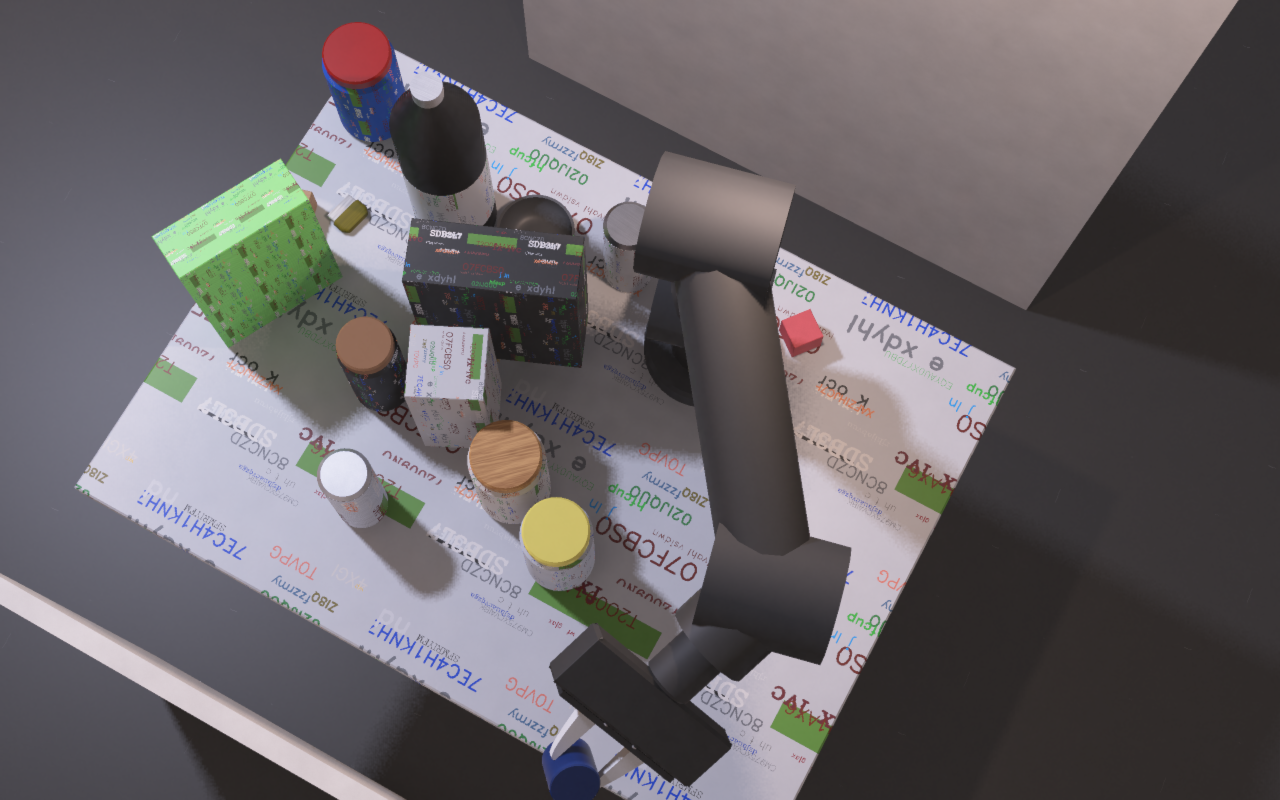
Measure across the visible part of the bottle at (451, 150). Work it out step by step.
Real span ≈ 8.5 cm
Edges: (398, 160), (484, 144)
Apparent span = sqrt((484 - 398)^2 + (160 - 144)^2) = 87 px
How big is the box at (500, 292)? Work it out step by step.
Real span ≈ 17.9 cm
Edges: (402, 282), (587, 302)
Apparent span = sqrt((587 - 402)^2 + (302 - 282)^2) = 186 px
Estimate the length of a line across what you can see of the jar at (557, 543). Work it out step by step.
Real span ≈ 6.9 cm
Edges: (522, 548), (593, 539)
Apparent span = sqrt((593 - 522)^2 + (548 - 539)^2) = 72 px
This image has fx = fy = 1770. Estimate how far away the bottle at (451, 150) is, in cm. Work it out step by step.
Distance = focal length * real span / apparent span = 1770 * 8.5 / 87 = 172.9 cm
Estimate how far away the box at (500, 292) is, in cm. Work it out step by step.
Distance = focal length * real span / apparent span = 1770 * 17.9 / 186 = 170.3 cm
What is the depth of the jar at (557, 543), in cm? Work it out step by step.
Distance = focal length * real span / apparent span = 1770 * 6.9 / 72 = 169.6 cm
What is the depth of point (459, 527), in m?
1.825
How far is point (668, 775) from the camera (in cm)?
145.2
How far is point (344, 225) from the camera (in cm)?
190.4
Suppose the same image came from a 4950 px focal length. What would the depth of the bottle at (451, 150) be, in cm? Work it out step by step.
Distance = focal length * real span / apparent span = 4950 * 8.5 / 87 = 483.6 cm
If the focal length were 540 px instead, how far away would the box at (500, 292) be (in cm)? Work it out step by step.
Distance = focal length * real span / apparent span = 540 * 17.9 / 186 = 52.0 cm
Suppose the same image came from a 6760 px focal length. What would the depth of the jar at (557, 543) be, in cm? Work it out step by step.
Distance = focal length * real span / apparent span = 6760 * 6.9 / 72 = 647.8 cm
